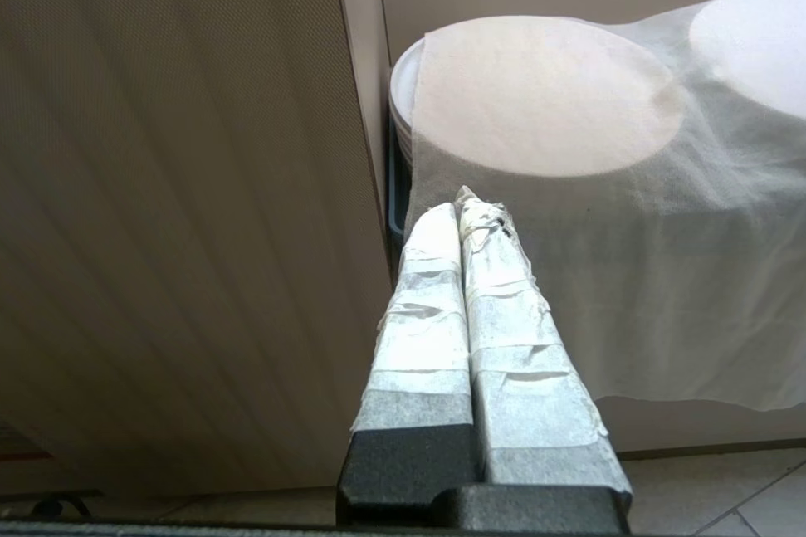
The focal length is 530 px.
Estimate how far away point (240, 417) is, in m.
0.536
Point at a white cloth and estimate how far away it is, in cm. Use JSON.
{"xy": [735, 256], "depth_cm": 40.2}
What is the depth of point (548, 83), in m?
0.441
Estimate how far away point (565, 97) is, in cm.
42.6
